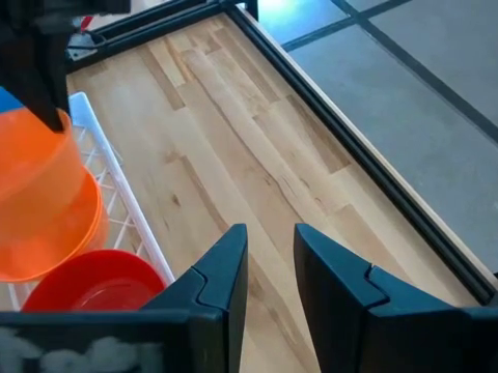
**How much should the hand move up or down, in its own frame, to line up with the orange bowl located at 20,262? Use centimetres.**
10.2 cm down

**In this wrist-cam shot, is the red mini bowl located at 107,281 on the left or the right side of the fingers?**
left

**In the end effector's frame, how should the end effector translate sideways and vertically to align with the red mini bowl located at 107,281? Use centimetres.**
13.3 cm left / 12.9 cm down

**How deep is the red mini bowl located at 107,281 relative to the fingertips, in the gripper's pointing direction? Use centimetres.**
15.3 cm

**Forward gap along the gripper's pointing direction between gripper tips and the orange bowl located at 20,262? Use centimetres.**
14.0 cm

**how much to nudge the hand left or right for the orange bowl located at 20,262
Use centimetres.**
19.7 cm left

